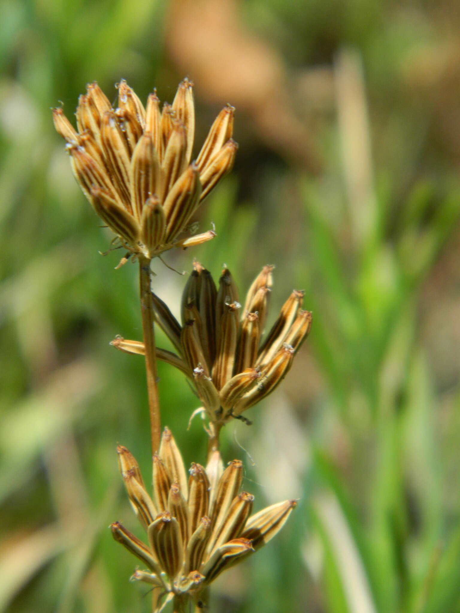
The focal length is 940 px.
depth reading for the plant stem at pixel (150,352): 2 in
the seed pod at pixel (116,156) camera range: 2 in
